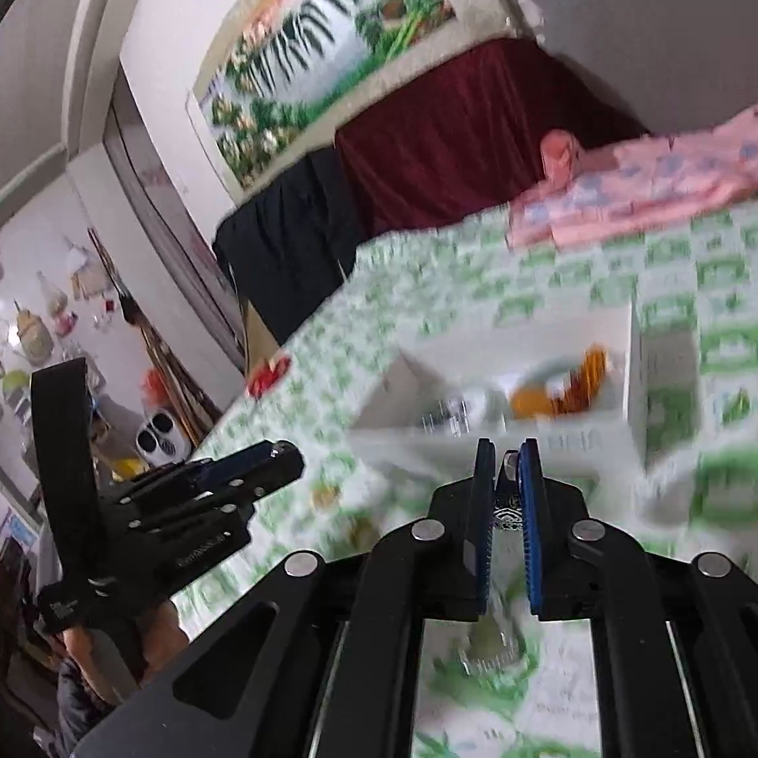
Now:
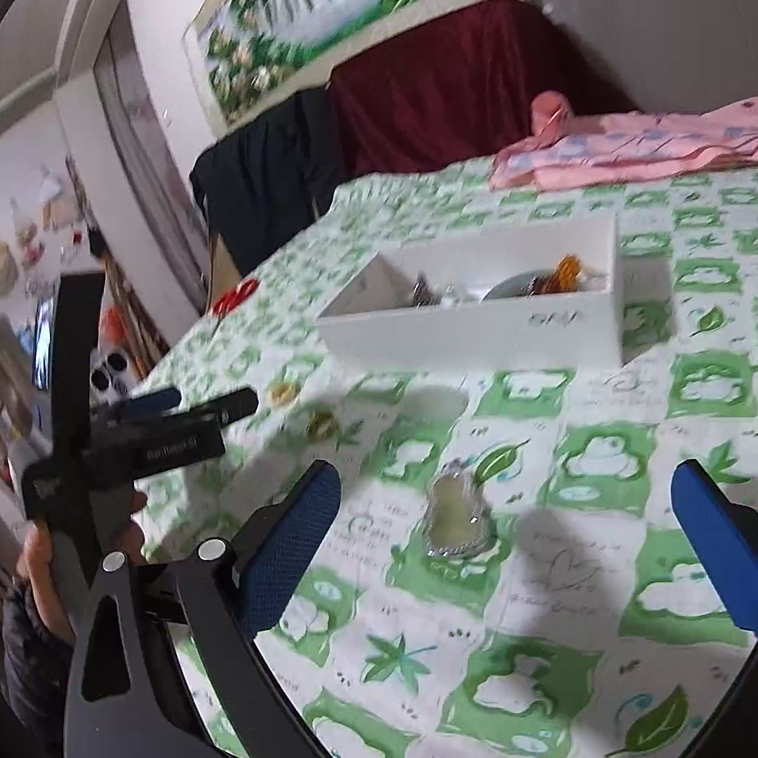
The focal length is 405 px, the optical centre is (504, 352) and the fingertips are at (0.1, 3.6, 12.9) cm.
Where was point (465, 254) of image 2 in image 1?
[488, 348]
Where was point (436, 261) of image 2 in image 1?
[460, 355]
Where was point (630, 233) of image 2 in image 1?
[652, 299]
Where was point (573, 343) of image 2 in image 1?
[596, 459]
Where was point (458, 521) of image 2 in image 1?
[491, 636]
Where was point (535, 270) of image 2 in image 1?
[561, 357]
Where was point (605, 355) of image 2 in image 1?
[628, 466]
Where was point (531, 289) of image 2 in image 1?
[557, 394]
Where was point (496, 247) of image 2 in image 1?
[519, 344]
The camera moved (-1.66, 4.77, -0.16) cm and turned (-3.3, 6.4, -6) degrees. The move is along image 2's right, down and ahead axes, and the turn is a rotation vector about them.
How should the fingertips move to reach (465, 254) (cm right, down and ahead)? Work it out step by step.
In image 1: (488, 348)
Lens distortion: small
Without the rotation = (488, 348) rotated by (3.3, -6.4, 6) degrees = (444, 320)
Shift in y = 320 − 254 = 66 px
Pixels from centre = 320 − 352 = -32 px
Depth = (focal length × move down − pixels from centre × move ahead) / shift = (405 × 4.77 − (-32) × (-0.16)) / 66 = (1931.85 − 5.12) / 66 = 1926.73 / 66 = 29.2 cm
Right of the camera ≈ -2.9 cm
Down from the camera ≈ -7.3 cm
From the fingertips = (right, down, depth) − fingertips = (-2.9, -7.3, 29.2) − (0.1, 3.6, 12.9) = (-3.0, -10.9, 16.3) cm
Would closing now pinch that exact spot? no
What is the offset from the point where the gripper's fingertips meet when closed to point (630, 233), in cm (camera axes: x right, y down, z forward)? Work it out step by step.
In image 1: (652, 299)
Lens distortion: too large to triangulate
Depth by eye ≈ 30.5 cm
Right of the camera ≈ 10.1 cm
Down from the camera ≈ -9.6 cm
From the fingertips = (right, down, depth) − fingertips = (10.1, -9.6, 30.5) − (0.1, 3.6, 12.9) = (10.0, -13.2, 17.6) cm
Would closing now pinch that exact spot? no
